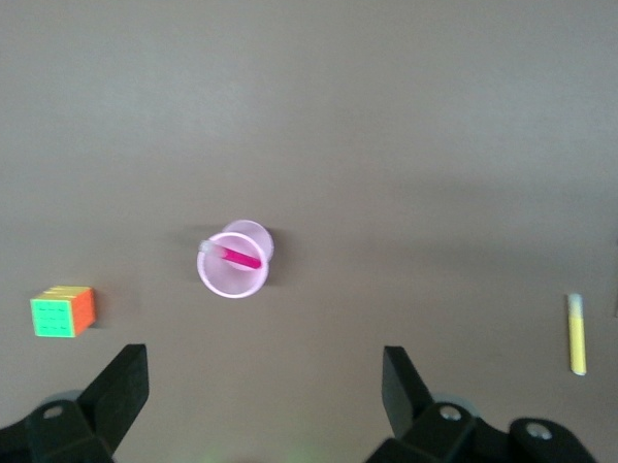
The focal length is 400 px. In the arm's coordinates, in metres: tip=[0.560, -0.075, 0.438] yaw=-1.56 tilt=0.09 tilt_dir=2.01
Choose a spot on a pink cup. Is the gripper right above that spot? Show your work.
Pink cup: at (229, 279)
Spot straight below the gripper: (309, 223)
Gap right in the image ~ -0.112 m
Gap up in the image ~ -0.073 m
Image right, in the arm's axes = (cos(yaw), sin(yaw)) = (cos(-1.56), sin(-1.56)) = (0.011, -1.000)
Image up, in the arm's axes = (-sin(yaw), cos(yaw)) = (1.000, 0.011)
Move = gap right * image right + gap up * image up = -0.112 * (0.011, -1.000) + (-0.073) * (1.000, 0.011) = (-0.074, 0.111) m
Target = tip + move = (0.560, -0.075) + (-0.074, 0.111) = (0.486, 0.036) m
Length of the move = sqrt((-0.074)**2 + 0.111**2) = 0.133 m
Lined up (within 0.02 m)? 0.133 >= 0.02, so no
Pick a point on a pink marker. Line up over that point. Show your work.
Pink marker: at (227, 254)
Spot straight below the gripper: (309, 223)
Gap right in the image ~ -0.116 m
Gap up in the image ~ -0.038 m
Image right, in the arm's axes = (cos(yaw), sin(yaw)) = (cos(-1.56), sin(-1.56)) = (0.011, -1.000)
Image up, in the arm's axes = (-sin(yaw), cos(yaw)) = (1.000, 0.011)
Move = gap right * image right + gap up * image up = -0.116 * (0.011, -1.000) + (-0.038) * (1.000, 0.011) = (-0.039, 0.116) m
Target = tip + move = (0.560, -0.075) + (-0.039, 0.116) = (0.521, 0.041) m
Length of the move = sqrt((-0.039)**2 + 0.116**2) = 0.122 m
Lined up before the move (within 0.02 m)? 0.122 >= 0.02, so no
